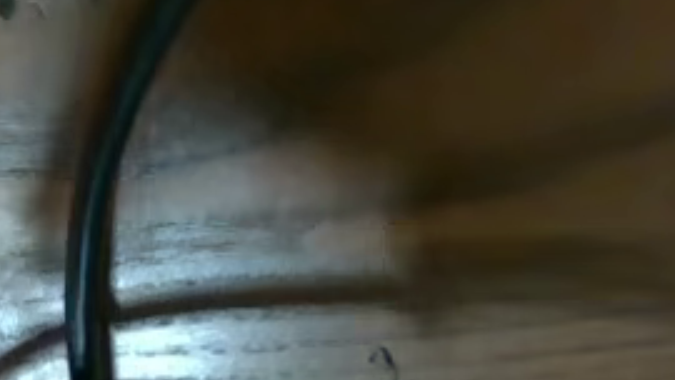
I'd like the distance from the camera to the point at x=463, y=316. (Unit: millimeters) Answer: 118 millimeters
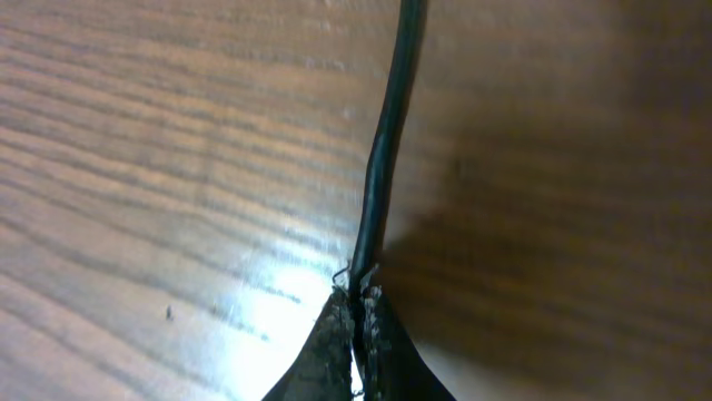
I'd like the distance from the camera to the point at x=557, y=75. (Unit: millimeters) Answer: 83 millimeters
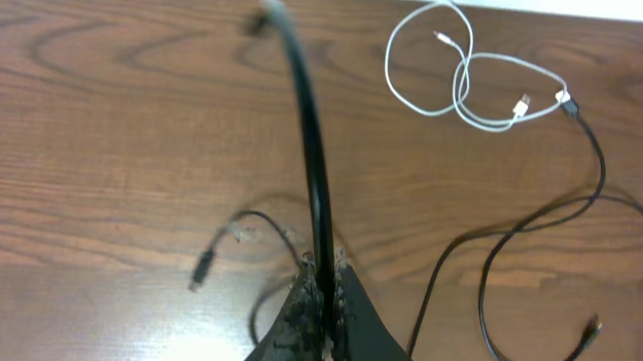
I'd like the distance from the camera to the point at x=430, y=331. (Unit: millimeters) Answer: 389 millimeters
